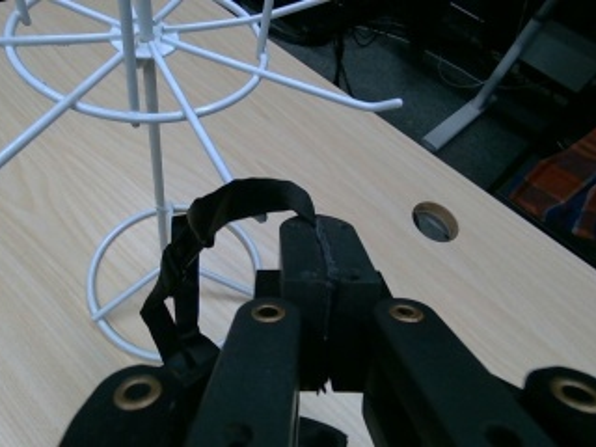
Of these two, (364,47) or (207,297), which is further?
(364,47)

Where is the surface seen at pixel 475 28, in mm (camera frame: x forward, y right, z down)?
(1764, 757, -832)

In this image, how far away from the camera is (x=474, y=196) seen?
1.464ft

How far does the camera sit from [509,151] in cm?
151.8

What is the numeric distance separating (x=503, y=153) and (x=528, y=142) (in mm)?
143

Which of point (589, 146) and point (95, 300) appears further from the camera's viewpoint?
point (589, 146)

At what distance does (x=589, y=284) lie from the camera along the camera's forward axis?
0.41 meters

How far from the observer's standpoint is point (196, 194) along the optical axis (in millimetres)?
369

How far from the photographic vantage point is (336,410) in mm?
292

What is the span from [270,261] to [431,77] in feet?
5.22

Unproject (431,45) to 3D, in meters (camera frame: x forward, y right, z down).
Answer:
(1.797, 0.579, -0.778)

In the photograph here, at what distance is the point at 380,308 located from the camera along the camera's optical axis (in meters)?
0.08

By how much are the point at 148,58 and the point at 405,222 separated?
0.30 meters

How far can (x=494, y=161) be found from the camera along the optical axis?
1.47m

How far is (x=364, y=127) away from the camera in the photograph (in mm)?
472

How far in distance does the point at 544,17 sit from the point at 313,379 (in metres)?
1.61

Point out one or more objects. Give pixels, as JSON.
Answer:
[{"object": "strap", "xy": [203, 231]}]

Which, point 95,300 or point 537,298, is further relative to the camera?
point 537,298
